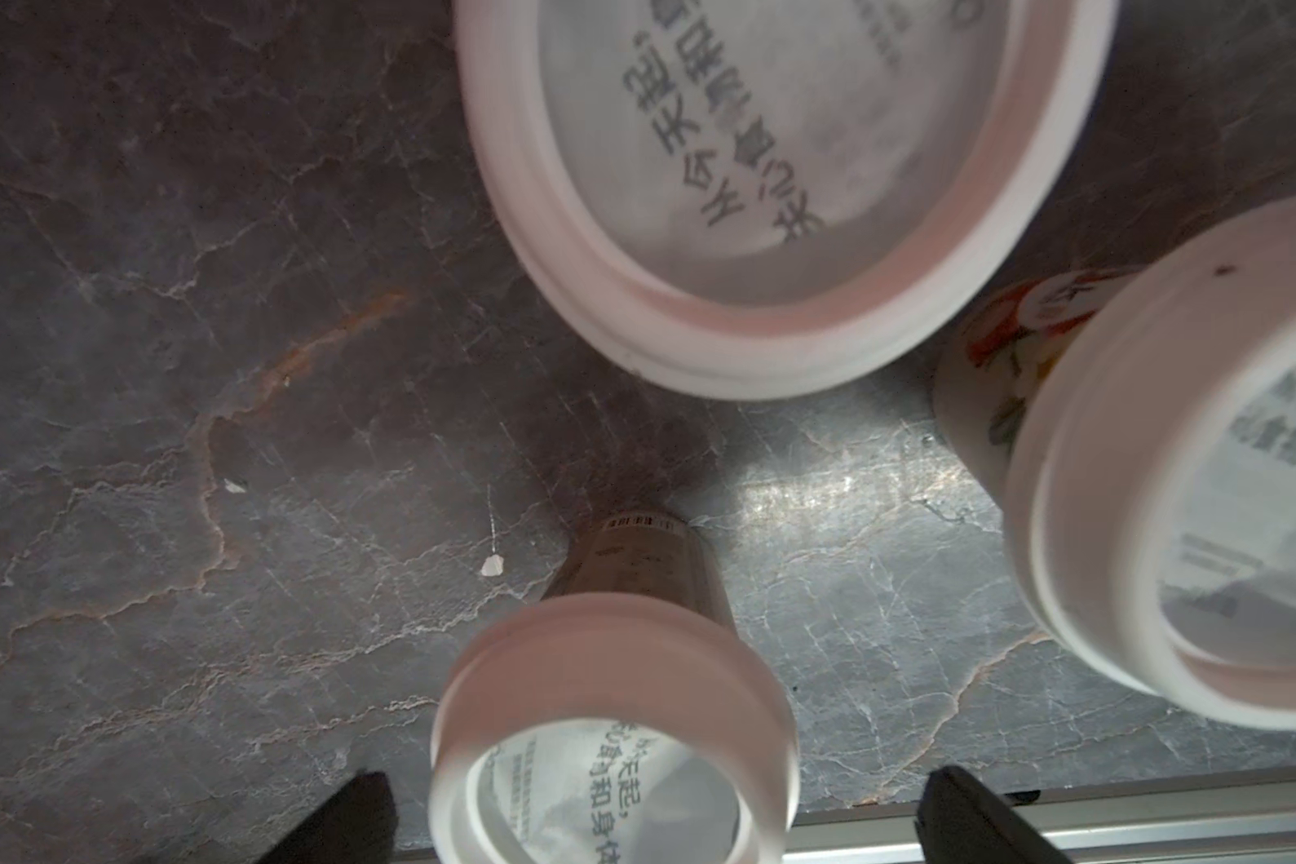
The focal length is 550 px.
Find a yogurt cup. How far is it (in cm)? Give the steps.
Pixel: (1193, 416)
Edge pixels: (1189, 241), (1189, 708)
Size in pixels = 708 − 241 = 467 px
Physical size ≈ 6.1 cm
Distance from the camera = focal length × physical size ÷ size in pixels = 550 × 6.1 ÷ 467 = 7.2 cm
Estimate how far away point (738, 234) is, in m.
0.07
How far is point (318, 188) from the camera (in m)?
0.14
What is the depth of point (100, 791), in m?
0.22
